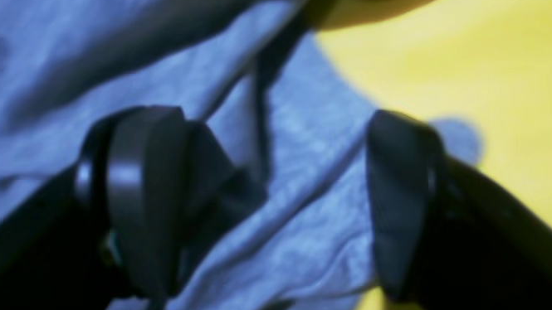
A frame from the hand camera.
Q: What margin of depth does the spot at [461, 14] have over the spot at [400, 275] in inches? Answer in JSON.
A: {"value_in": 1.9}
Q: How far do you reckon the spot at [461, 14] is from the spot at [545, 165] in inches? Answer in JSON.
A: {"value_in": 2.1}
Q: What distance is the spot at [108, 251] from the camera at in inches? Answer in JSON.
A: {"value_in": 3.4}
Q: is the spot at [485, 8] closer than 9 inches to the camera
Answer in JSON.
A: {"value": true}
